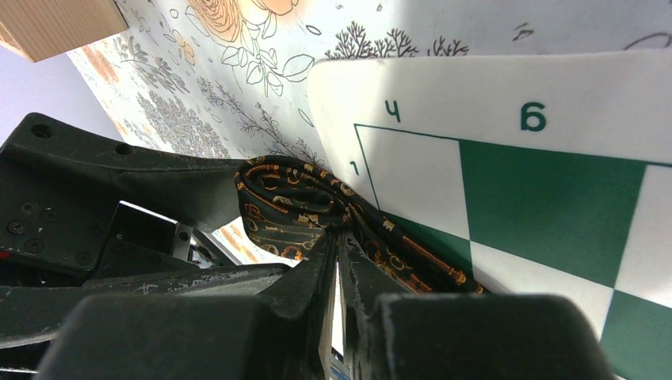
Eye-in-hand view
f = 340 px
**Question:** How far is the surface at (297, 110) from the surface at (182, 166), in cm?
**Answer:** 6.5 cm

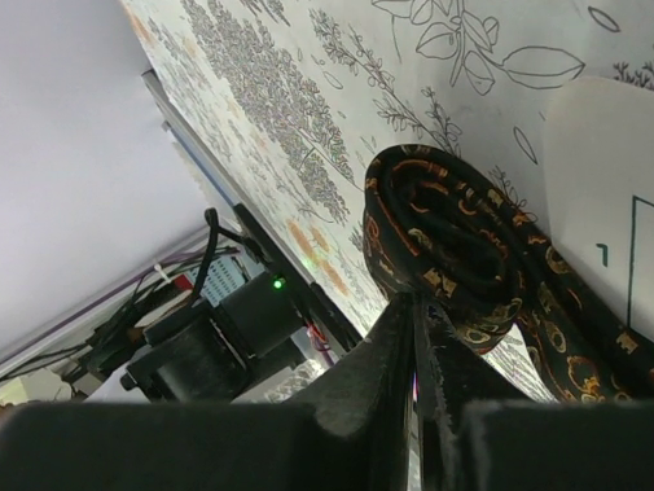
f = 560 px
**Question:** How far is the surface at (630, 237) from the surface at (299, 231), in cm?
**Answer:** 29.8 cm

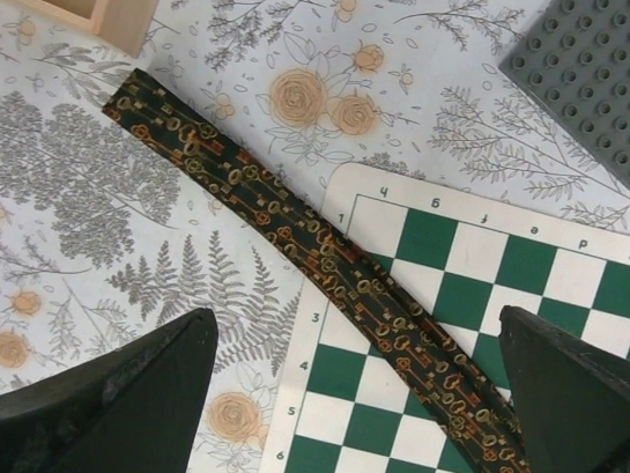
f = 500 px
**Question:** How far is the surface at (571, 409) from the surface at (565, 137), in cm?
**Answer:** 29.2 cm

